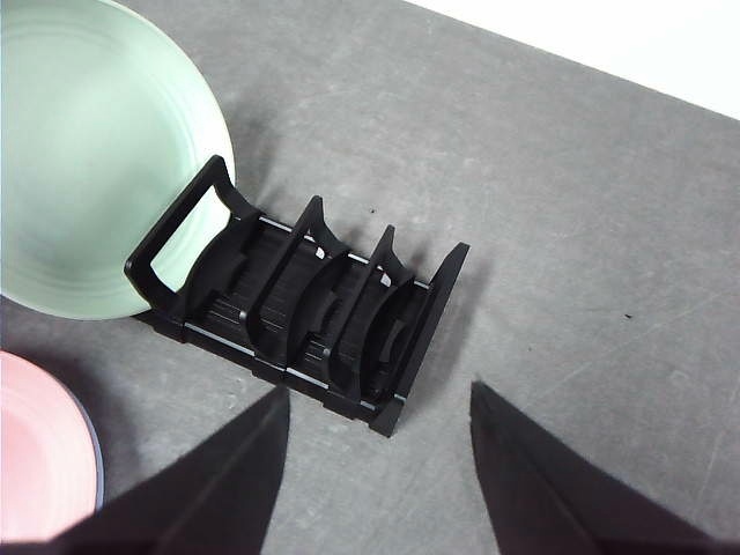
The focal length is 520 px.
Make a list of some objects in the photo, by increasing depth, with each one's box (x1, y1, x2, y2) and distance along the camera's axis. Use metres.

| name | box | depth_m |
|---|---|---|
| pink plate | [0, 352, 99, 542] | 0.318 |
| light green plate | [0, 0, 234, 319] | 0.351 |
| black dish rack | [125, 156, 468, 436] | 0.361 |

